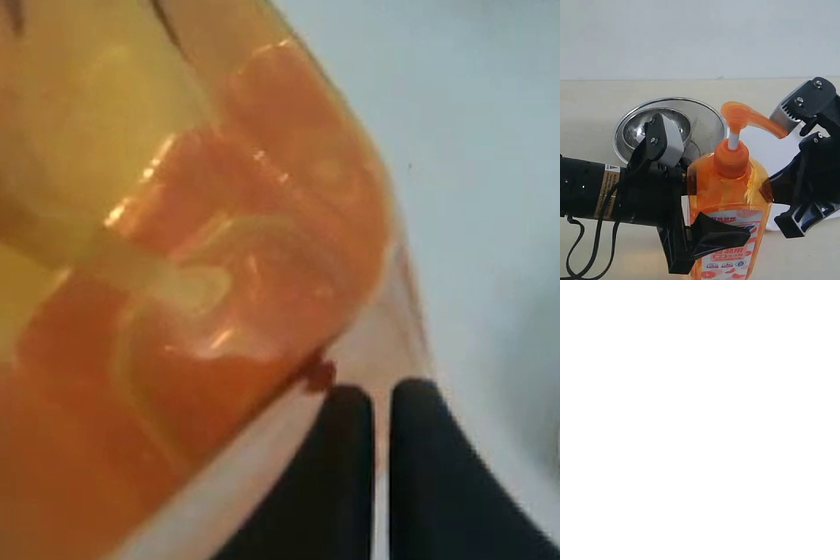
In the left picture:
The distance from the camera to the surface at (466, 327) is 26 cm.
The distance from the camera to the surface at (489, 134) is 28 cm.
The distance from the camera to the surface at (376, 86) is 29 cm.
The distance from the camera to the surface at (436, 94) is 28 cm.
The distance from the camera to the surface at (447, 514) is 8 cm.
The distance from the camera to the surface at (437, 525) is 8 cm.
